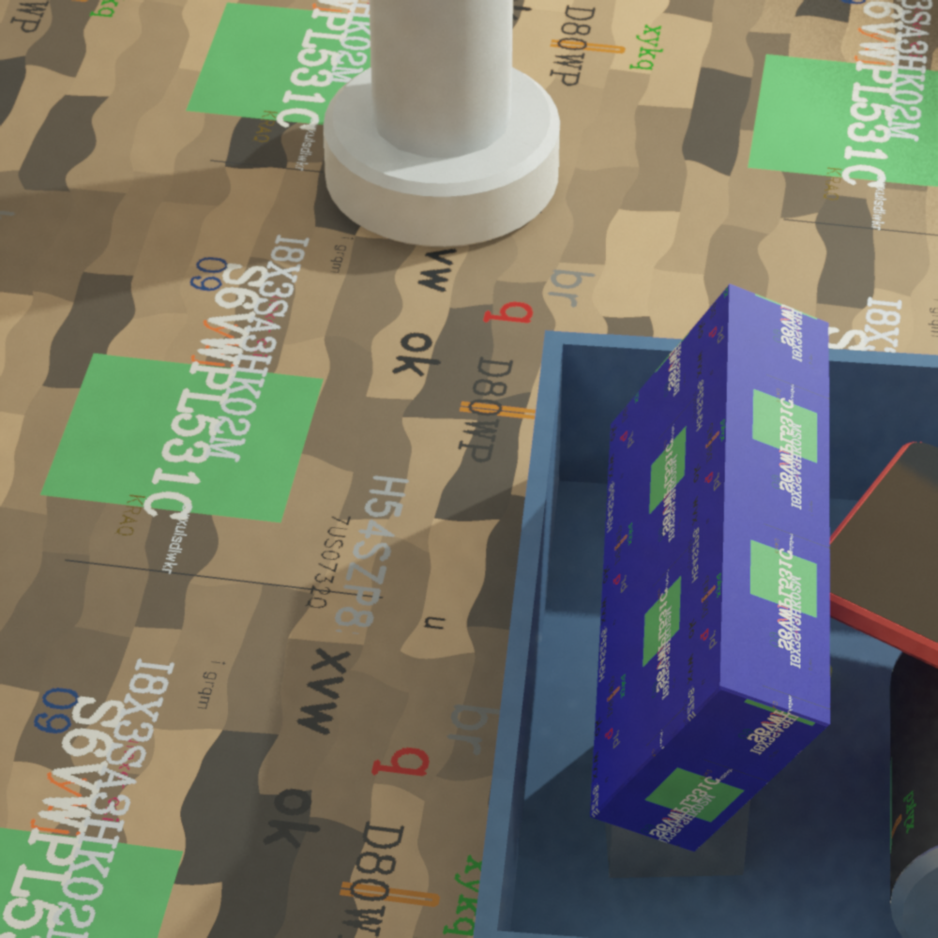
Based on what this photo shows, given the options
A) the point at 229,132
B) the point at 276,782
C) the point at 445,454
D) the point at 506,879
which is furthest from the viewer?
the point at 229,132

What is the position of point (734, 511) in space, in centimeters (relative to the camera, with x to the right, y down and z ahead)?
(8.7, 1.4, 105.1)

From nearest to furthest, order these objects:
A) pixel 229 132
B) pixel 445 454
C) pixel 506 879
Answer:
1. pixel 506 879
2. pixel 445 454
3. pixel 229 132

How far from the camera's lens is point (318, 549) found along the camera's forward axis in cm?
125.1

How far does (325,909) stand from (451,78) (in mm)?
393

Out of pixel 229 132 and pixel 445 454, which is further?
pixel 229 132

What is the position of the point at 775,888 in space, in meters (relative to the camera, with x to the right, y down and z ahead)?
(0.107, 0.147, 1.123)

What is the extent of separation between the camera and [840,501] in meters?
1.27

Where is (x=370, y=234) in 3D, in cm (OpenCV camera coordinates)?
(-4.3, -10.2, 139.3)

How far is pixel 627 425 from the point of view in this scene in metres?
1.16

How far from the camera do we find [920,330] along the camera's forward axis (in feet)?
4.42

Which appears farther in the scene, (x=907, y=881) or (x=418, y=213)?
(x=418, y=213)

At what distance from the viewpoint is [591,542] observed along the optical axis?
4.099 ft

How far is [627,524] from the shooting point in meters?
1.12

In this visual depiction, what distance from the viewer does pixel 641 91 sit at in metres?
1.47

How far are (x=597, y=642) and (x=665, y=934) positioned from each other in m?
0.14

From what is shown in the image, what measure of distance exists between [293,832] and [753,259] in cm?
37.1

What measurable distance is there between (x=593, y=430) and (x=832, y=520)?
0.330 ft

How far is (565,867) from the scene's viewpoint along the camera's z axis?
1.13 m

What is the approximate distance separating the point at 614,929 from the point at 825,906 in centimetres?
7.5

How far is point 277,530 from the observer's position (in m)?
1.26

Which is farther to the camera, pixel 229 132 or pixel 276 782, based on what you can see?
pixel 229 132

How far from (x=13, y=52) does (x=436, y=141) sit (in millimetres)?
238
